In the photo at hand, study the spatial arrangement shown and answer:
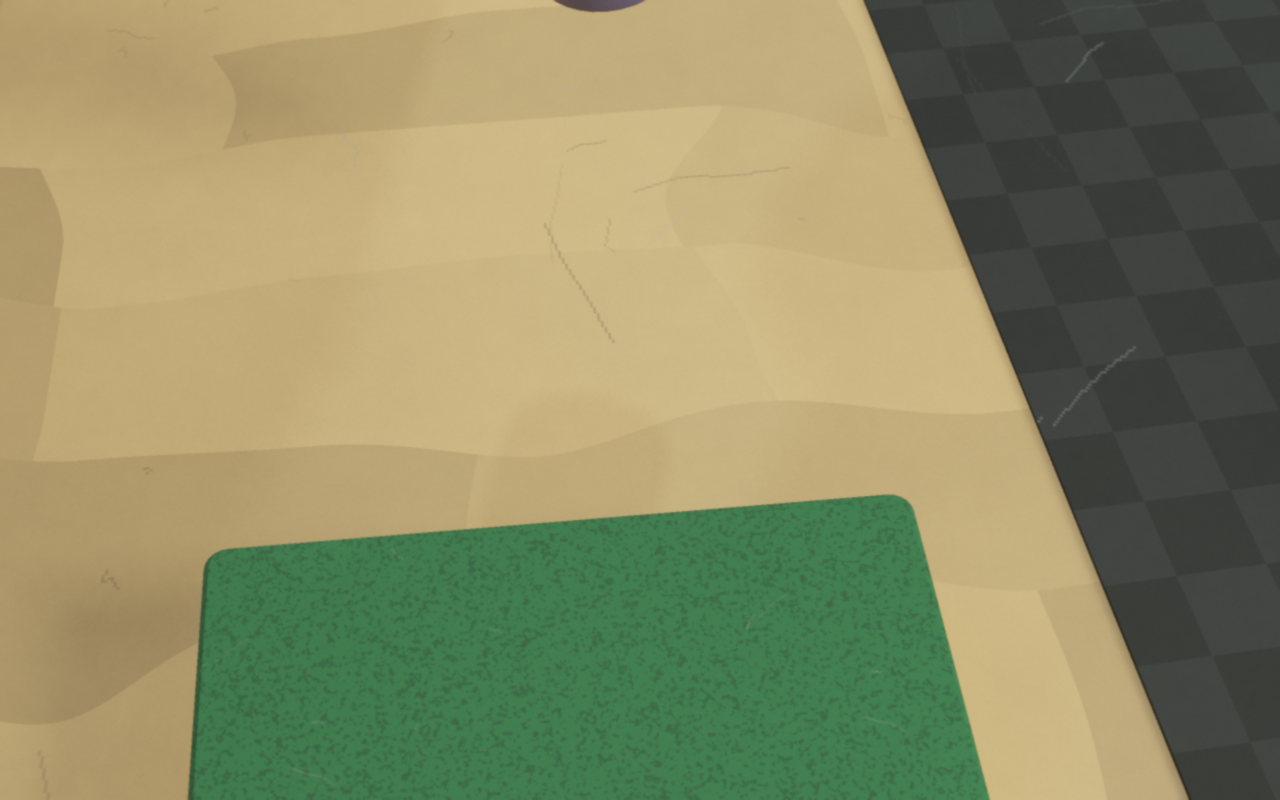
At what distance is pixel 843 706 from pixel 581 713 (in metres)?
0.039

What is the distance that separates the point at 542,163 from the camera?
0.378 m

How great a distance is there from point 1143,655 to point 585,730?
105 millimetres

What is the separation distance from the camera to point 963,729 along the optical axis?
0.822 ft

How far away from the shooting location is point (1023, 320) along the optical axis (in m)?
0.347

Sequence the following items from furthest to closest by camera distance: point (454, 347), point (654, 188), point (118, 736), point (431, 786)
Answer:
point (654, 188), point (454, 347), point (118, 736), point (431, 786)

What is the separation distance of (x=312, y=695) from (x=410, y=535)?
32 mm

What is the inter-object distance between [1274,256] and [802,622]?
0.521 ft

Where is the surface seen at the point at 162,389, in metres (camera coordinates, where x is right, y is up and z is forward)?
(-0.093, 0.002, 0.335)

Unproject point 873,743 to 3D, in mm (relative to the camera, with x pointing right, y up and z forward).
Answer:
(34, -50, 249)

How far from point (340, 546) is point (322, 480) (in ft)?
0.169

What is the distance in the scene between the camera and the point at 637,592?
26.6 centimetres

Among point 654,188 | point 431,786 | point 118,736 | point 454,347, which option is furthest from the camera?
point 654,188

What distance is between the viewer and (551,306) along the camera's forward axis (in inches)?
13.77

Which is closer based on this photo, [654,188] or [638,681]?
[638,681]

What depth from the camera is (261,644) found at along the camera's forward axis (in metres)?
0.259

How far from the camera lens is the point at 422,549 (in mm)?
271

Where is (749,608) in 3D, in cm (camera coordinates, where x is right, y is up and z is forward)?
(1.7, -3.2, 26.4)

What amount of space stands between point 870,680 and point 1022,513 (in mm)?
74

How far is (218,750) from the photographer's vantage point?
0.811ft

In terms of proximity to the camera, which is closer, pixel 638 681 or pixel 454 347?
pixel 638 681

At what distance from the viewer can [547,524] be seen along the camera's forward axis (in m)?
0.274
